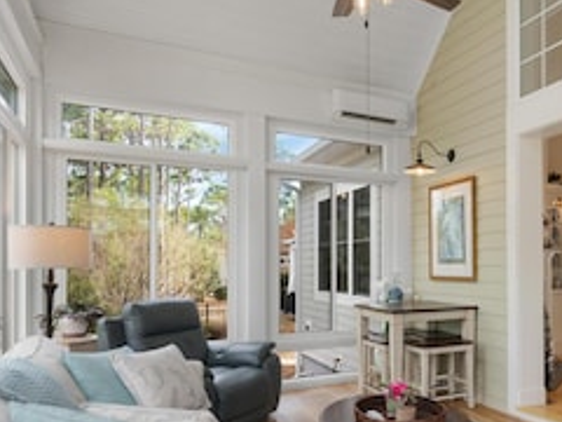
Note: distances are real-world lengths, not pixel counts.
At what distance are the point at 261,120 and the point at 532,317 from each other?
128 inches

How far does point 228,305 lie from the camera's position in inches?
216

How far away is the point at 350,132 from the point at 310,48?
92cm

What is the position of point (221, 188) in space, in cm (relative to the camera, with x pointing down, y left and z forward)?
(-19, 46, 563)

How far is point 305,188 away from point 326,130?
3.70 feet

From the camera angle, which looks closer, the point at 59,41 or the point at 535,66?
the point at 535,66

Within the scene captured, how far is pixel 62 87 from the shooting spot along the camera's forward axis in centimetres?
530

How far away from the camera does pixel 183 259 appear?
549 centimetres

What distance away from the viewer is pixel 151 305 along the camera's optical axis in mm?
4157

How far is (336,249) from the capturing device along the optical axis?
20.8 feet

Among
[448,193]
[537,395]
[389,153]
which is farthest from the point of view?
[389,153]

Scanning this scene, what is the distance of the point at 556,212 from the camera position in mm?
6304

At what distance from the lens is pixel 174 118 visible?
5.60m

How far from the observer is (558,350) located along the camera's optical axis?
6.17 meters

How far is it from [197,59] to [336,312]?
2965mm

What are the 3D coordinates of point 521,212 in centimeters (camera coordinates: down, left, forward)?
(0, -196, 397)

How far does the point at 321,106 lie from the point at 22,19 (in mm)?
2528

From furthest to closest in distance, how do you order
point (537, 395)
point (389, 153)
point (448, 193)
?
point (389, 153), point (448, 193), point (537, 395)

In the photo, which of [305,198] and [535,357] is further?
[305,198]

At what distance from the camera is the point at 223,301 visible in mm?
5526

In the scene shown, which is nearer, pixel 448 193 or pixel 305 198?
pixel 448 193

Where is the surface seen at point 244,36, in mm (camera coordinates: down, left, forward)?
(-1606, 212, 5442)

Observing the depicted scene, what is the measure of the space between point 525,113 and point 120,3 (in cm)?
351
